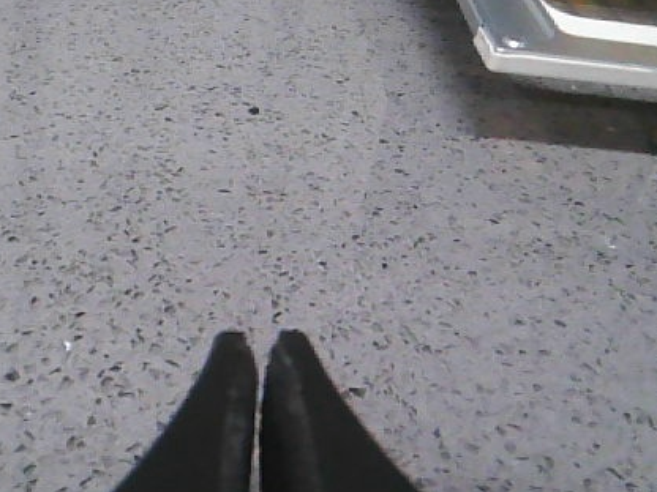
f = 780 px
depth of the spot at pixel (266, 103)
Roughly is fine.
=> About 26 cm from the camera.
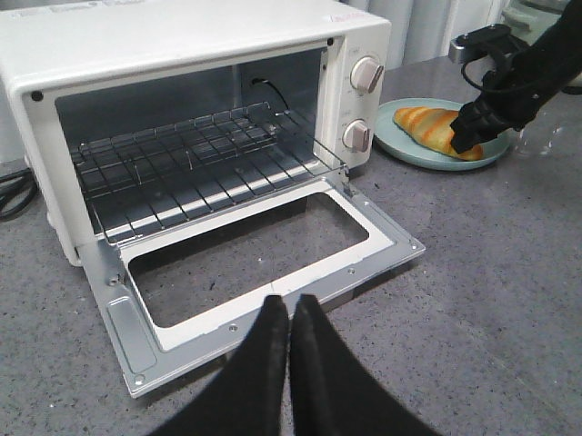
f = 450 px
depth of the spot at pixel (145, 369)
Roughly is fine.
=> About 32 cm from the camera.
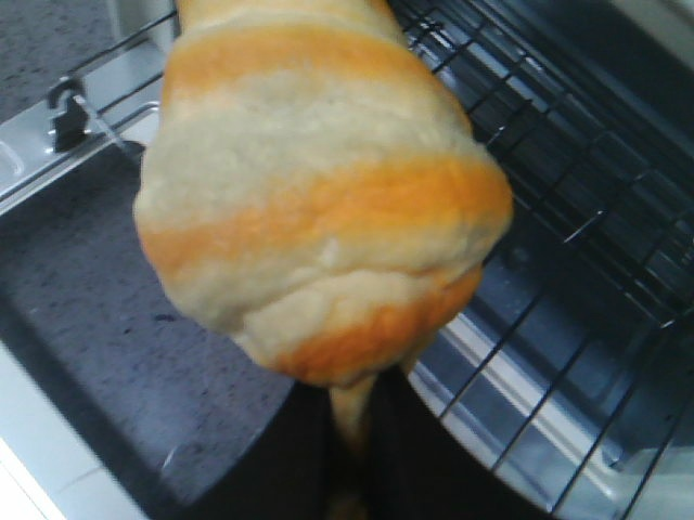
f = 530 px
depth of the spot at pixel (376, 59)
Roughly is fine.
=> About 11 cm from the camera.
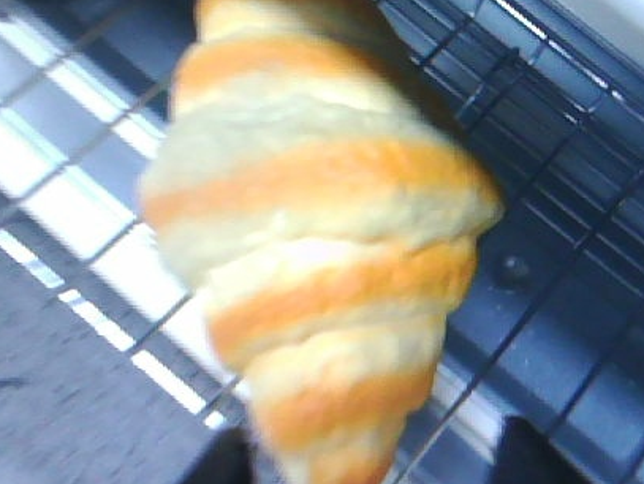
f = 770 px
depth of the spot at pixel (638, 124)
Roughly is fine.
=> About 29 cm from the camera.
